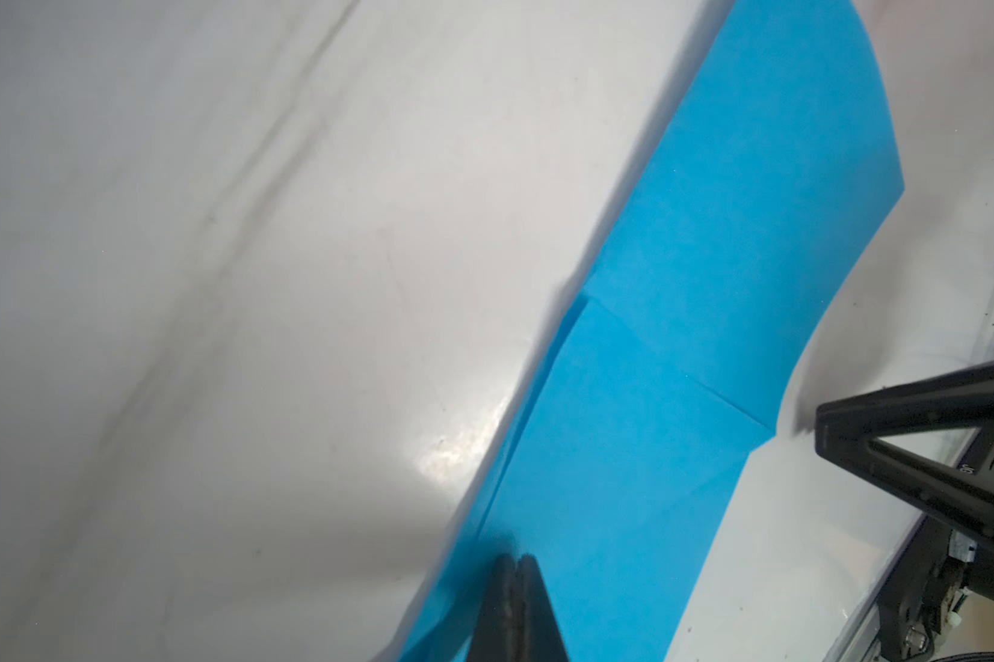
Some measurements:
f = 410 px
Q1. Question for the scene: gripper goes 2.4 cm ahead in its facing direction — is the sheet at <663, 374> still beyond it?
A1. Yes.

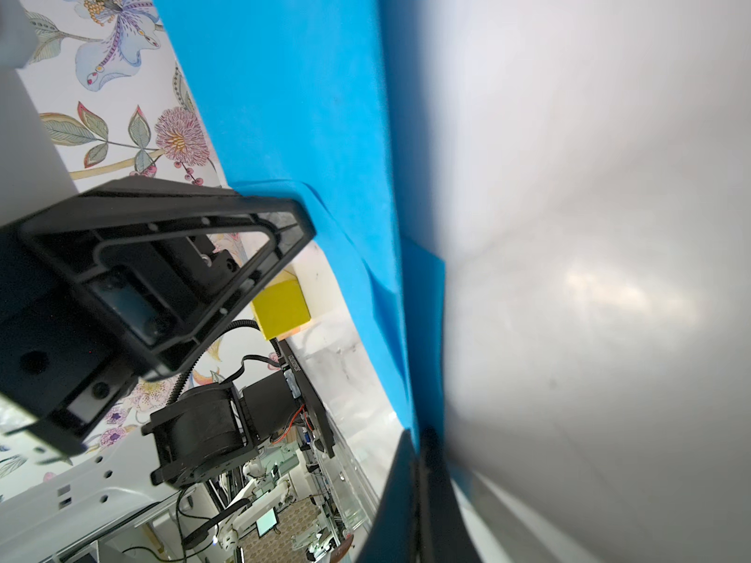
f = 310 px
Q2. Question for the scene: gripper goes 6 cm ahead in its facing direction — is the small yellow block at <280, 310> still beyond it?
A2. Yes.

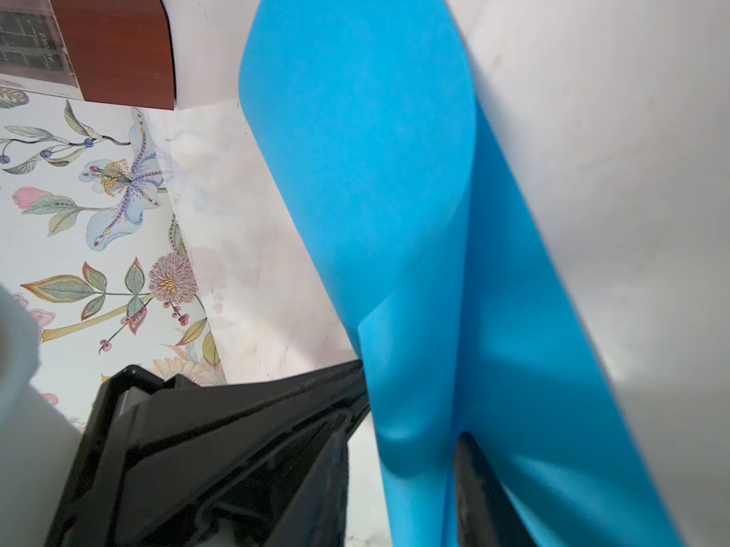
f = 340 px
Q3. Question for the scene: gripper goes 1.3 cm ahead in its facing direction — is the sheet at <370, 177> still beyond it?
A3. Yes.

